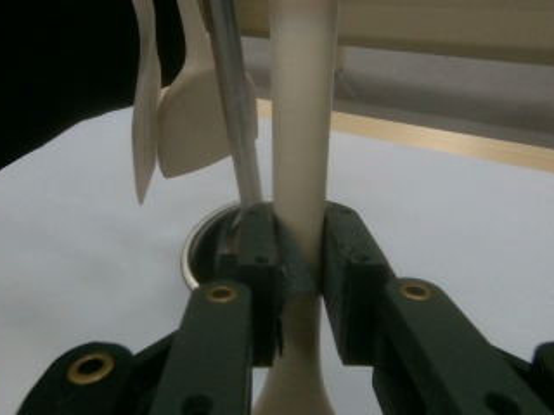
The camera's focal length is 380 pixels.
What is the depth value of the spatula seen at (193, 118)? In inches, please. It's about 11.1 inches away.
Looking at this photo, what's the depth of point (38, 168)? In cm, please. About 46.7 centimetres.
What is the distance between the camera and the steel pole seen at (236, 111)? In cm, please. I'd say 25.3 centimetres.
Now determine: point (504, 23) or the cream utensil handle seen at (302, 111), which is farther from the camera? Point (504, 23) is deeper.
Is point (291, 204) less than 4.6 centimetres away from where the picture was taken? No.
